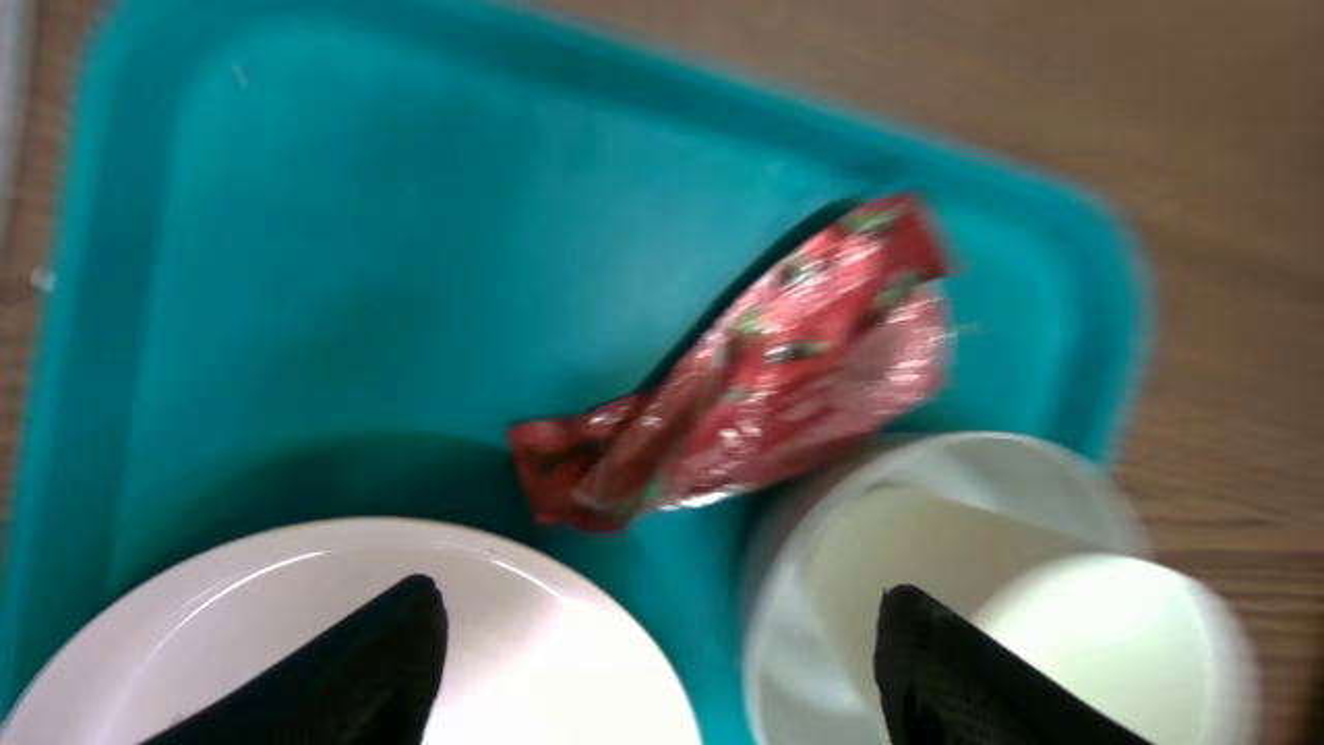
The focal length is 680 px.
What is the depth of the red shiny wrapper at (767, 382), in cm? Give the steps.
Physical size ≈ 13.1 cm
Endpoints: (548, 522), (945, 270)
Apparent size = sqrt((945 - 548)^2 + (522 - 270)^2) = 470 px
Depth = focal length * physical size / apparent size = 680 * 13.1 / 470 = 19.0 cm
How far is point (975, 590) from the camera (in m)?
0.14
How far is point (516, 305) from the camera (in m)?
0.19
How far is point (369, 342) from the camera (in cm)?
18.6
